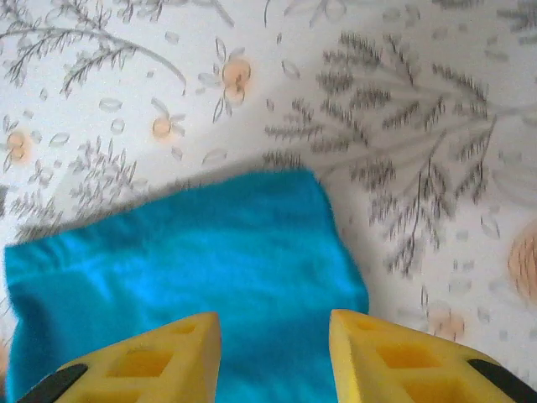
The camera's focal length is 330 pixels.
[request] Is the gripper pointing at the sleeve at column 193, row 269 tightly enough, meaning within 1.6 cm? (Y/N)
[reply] N
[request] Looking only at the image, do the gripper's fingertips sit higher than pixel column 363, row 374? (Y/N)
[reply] Y
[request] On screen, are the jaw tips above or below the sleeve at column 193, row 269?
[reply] below
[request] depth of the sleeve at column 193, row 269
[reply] 14.1 cm
